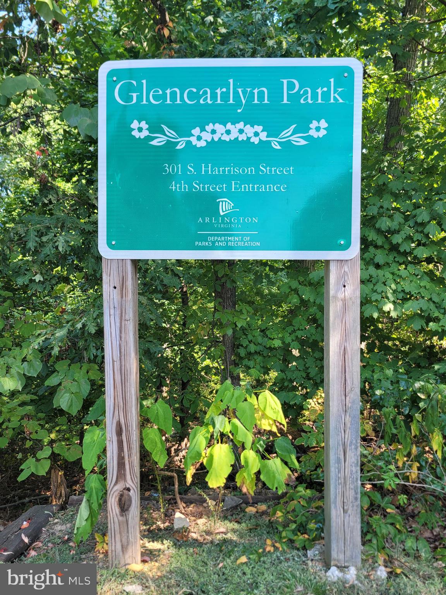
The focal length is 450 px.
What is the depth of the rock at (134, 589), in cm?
194.2
